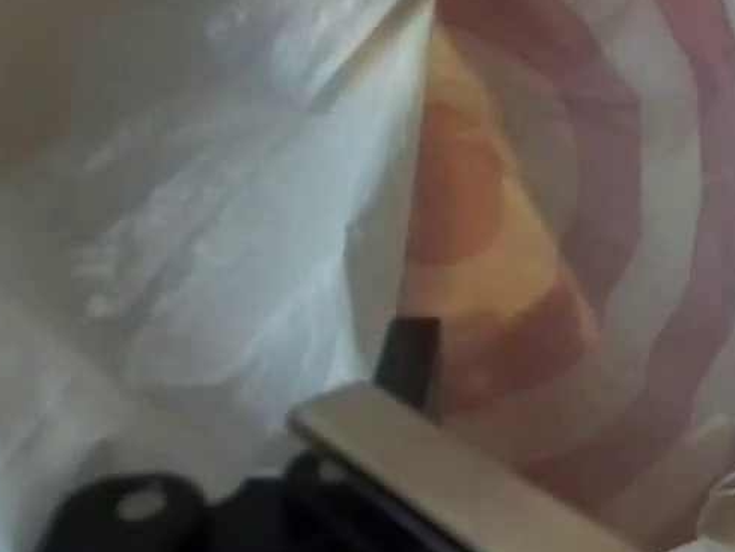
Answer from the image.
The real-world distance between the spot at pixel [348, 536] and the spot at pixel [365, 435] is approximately 1.1 cm.
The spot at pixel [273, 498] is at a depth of 11.6 cm.
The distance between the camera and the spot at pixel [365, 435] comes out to 11.2 cm.
